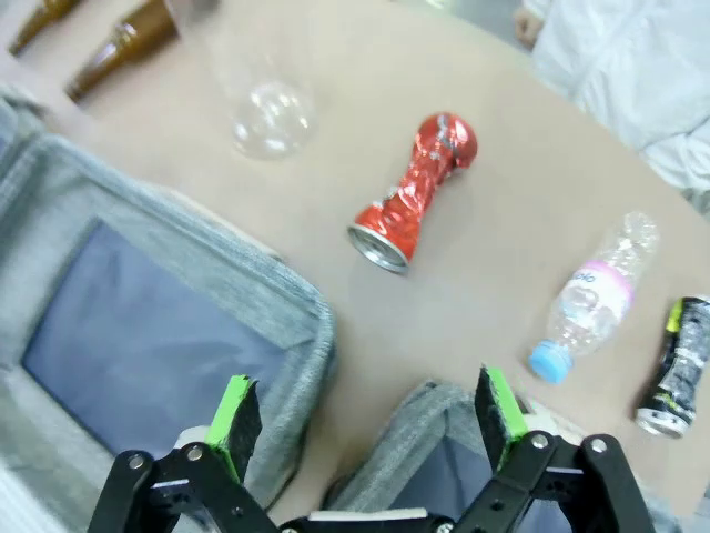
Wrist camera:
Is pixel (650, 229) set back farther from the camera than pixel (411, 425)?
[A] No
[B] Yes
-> B
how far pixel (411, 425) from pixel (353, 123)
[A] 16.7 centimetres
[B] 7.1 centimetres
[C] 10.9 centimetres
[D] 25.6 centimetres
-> D
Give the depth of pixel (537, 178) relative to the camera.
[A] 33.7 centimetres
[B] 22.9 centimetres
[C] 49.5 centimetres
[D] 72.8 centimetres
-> A
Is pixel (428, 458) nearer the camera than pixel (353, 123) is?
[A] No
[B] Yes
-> B
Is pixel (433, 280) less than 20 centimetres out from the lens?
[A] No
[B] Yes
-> A
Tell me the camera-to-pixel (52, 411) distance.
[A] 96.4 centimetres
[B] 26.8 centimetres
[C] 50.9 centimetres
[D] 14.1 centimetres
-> B
